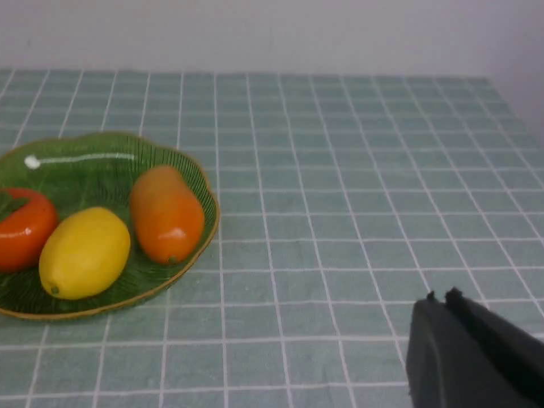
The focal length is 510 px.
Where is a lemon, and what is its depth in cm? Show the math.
Position in the image: (85, 254)
Edges: (53, 295), (116, 215)
Size in the image = √((116 − 53)² + (295 − 215)²) = 102 px
Physical size ≈ 8.5 cm
Distance = focal length × physical size / size in the image = 510 × 8.5 / 102 = 42.5 cm
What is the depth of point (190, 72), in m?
0.80
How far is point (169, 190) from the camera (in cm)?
48.3
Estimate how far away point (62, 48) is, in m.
0.76
